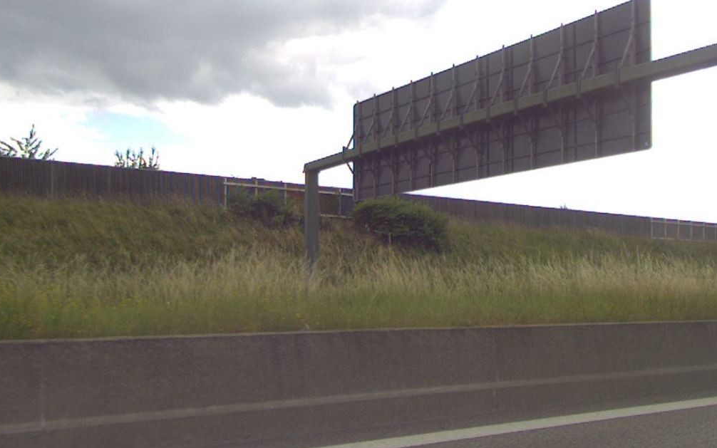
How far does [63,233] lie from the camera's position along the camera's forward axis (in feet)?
103

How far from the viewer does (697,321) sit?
35.1 feet

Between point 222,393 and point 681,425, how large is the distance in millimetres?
4590

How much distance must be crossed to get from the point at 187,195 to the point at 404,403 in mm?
33353

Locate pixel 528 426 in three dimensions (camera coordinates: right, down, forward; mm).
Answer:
(1592, 1855, 6772)

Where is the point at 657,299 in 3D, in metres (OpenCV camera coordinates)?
(4.38, 1.09, 10.90)

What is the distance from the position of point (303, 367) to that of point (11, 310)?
2672mm

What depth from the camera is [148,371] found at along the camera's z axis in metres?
5.69

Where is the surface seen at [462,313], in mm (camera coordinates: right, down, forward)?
(1249, 1049, 8676)

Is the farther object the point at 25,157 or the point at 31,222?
the point at 25,157

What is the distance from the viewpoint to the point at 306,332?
6704 mm

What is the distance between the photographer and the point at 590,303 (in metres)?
9.98

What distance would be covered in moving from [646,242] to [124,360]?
204 feet

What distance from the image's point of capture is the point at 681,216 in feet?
228

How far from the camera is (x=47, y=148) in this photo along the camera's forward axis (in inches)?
1620

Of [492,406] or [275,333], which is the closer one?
[275,333]

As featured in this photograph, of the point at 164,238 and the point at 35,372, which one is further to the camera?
the point at 164,238

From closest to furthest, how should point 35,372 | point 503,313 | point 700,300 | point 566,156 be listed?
1. point 35,372
2. point 503,313
3. point 700,300
4. point 566,156

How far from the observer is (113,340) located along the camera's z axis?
557cm

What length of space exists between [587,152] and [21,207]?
25.1 meters

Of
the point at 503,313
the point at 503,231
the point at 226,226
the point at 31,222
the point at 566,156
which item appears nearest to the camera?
the point at 503,313

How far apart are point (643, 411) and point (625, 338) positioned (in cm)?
177

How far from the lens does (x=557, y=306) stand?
9709 millimetres
